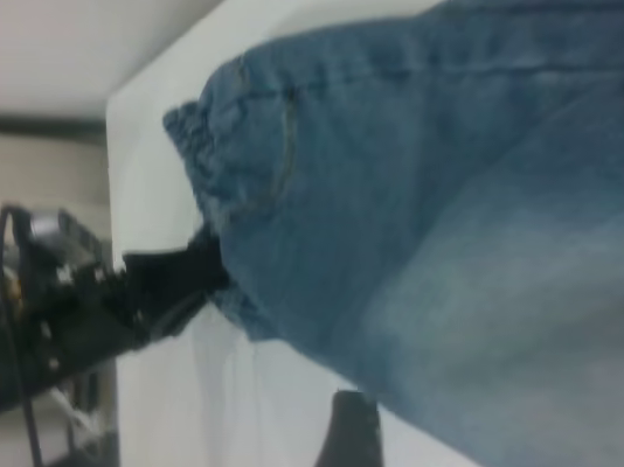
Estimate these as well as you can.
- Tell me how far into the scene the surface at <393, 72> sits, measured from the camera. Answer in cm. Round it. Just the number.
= 35
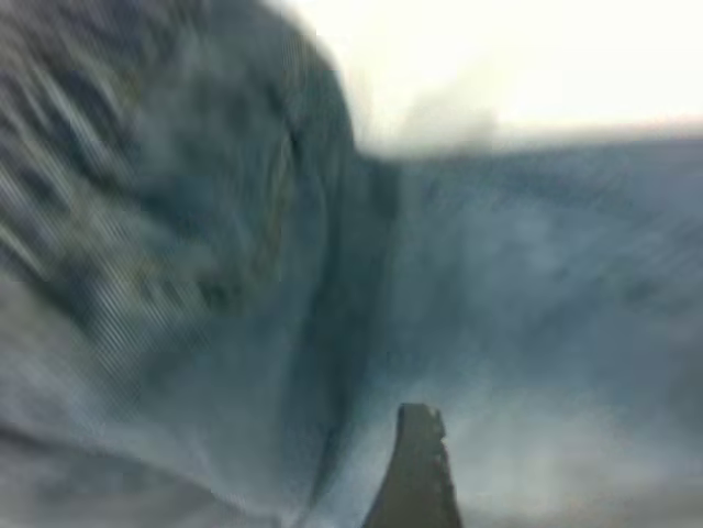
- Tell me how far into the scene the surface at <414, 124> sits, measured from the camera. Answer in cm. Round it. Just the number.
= 32
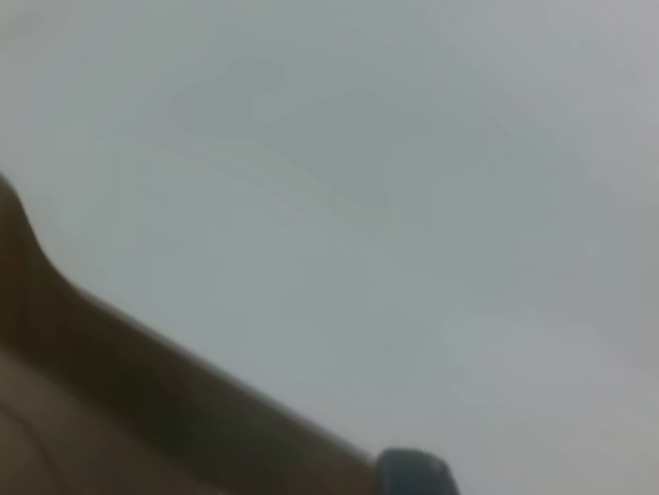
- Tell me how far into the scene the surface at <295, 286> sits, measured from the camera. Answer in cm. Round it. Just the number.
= 40
